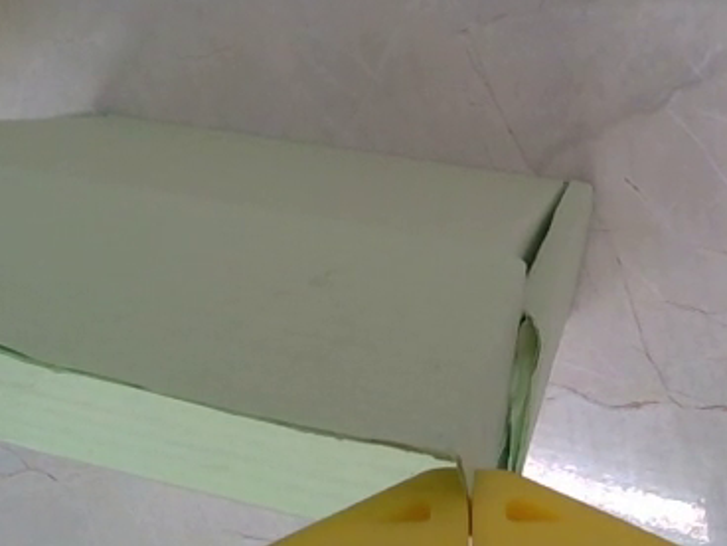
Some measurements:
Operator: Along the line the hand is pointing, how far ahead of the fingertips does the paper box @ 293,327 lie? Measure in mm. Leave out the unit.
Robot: 17
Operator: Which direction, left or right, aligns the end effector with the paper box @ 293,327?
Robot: left
